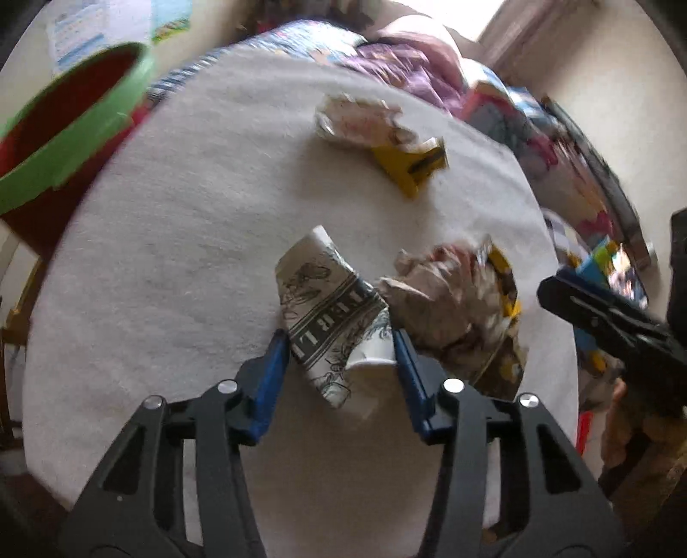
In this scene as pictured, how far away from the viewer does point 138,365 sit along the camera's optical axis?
0.103m

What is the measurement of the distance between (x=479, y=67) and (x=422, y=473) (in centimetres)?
227.5

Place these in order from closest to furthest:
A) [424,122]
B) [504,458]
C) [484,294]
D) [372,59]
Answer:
[504,458]
[484,294]
[424,122]
[372,59]

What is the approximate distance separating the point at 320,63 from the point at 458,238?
0.316 m

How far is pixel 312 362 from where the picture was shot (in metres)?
0.102

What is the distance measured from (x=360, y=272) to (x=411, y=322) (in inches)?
2.29

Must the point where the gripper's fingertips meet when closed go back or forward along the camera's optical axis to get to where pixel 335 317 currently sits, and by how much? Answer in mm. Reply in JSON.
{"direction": "back", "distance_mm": 24}

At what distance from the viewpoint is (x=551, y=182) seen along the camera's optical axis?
0.607m

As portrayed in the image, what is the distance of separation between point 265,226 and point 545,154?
33.96 inches

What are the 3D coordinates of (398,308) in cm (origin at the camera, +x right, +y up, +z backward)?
(2.7, -1.9, -12.5)

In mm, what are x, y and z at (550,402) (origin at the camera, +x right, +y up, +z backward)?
(220, -140, -185)

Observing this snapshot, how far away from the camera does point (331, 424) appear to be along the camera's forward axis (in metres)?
0.126

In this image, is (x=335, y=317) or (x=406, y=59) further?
(x=406, y=59)

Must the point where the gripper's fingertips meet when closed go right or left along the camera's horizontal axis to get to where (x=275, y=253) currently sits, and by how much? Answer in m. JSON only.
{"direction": "left", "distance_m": 0.040}

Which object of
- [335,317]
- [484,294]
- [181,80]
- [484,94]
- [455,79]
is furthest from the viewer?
[455,79]

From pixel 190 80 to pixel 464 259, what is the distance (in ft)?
1.083

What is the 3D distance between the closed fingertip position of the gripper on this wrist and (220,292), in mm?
72

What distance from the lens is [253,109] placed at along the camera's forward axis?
8.36 inches

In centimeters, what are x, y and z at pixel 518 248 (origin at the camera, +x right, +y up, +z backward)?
(20.8, 2.5, -26.1)

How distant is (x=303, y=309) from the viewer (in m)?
0.109

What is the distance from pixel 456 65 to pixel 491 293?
1.687m

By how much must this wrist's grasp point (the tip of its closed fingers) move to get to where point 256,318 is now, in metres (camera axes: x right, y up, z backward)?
(-0.046, 0.008, -0.008)

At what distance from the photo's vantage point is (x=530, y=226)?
30.0 centimetres

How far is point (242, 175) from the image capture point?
0.175 metres

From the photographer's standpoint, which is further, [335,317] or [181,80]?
[181,80]

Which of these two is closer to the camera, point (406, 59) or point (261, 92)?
point (261, 92)

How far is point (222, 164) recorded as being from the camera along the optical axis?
0.570 ft
